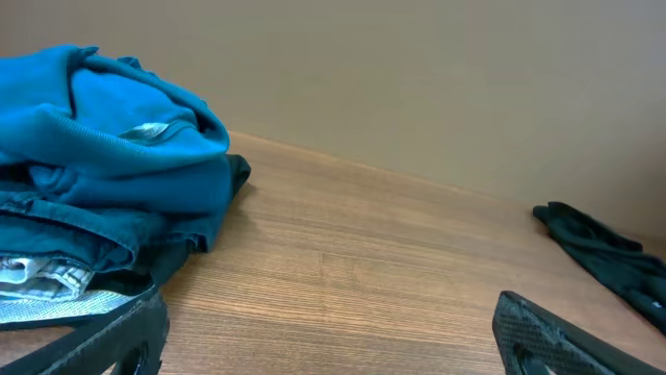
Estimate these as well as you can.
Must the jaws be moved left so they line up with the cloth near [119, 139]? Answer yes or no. Yes
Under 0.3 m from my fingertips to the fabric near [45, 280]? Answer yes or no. Yes
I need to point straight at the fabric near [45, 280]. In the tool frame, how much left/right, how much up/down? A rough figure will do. Move the gripper 0.19 m left and 0.08 m down.
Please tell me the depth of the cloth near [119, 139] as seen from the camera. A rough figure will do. That's 0.23 m.
